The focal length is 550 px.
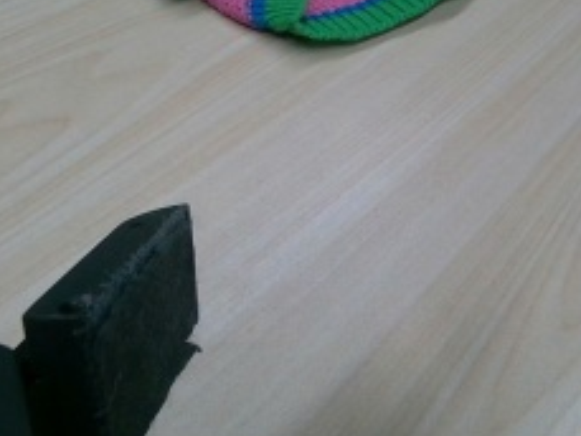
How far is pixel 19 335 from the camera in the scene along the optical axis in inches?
6.02

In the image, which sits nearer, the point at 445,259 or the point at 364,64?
the point at 445,259

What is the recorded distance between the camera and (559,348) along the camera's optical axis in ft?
0.492

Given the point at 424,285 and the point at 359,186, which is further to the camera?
the point at 359,186

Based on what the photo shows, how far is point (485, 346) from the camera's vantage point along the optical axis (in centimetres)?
15.1

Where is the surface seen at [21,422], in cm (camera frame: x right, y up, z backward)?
(-2.7, -2.0, -5.8)

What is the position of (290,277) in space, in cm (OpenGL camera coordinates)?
(0.0, -1.7, -16.3)

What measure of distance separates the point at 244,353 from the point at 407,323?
0.046m

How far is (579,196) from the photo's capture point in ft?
0.595

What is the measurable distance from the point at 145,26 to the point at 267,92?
0.061 m

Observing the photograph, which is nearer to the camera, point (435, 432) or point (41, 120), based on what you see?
point (435, 432)

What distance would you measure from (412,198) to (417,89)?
0.054 meters

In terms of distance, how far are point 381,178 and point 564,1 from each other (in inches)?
5.93

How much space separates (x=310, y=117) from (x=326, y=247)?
5.5 centimetres

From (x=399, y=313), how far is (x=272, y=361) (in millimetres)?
38

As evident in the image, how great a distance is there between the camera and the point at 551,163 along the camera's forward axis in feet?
0.622

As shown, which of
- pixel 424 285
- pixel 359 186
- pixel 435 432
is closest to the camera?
pixel 435 432

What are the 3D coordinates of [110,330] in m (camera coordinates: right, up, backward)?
(-0.022, -0.014, -0.070)

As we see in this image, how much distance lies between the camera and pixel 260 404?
143 mm

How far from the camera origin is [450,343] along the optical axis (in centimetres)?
15.1

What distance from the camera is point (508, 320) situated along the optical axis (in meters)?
0.155

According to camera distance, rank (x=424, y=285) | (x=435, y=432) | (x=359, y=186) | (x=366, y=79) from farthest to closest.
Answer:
1. (x=366, y=79)
2. (x=359, y=186)
3. (x=424, y=285)
4. (x=435, y=432)

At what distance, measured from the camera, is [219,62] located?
0.216 metres
